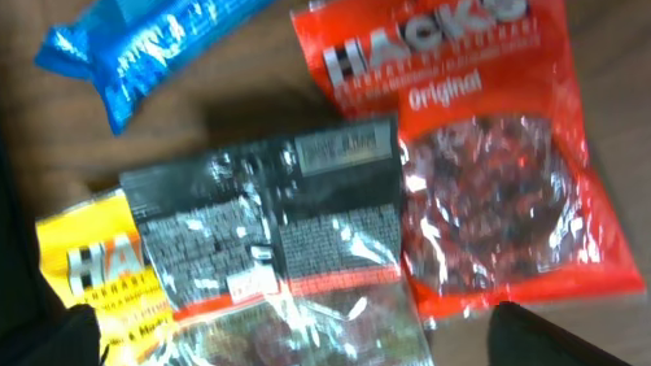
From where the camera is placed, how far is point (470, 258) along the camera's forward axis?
0.192 meters

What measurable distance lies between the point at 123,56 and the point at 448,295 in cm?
18.1

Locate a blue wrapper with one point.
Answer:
[182,17]

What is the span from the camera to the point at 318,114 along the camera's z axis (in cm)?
21.6

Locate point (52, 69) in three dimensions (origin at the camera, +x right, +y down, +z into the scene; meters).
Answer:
(-0.132, -0.055, 0.191)

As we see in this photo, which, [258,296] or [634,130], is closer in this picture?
[258,296]

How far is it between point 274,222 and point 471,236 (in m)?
0.086

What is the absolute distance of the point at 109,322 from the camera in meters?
0.185

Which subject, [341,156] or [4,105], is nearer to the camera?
[341,156]

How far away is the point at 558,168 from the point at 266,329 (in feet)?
0.477

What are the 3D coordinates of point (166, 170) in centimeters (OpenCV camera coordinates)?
(-6.7, -0.5, 17.3)

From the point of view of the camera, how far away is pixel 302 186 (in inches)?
7.14

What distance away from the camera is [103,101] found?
0.718ft

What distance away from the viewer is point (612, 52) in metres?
0.208

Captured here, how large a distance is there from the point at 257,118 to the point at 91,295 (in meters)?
0.117

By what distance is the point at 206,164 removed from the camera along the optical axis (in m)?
0.175

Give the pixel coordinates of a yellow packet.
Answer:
(90,270)

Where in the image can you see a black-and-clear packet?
[265, 251]

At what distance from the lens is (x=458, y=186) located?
0.611ft

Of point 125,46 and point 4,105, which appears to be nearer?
point 125,46
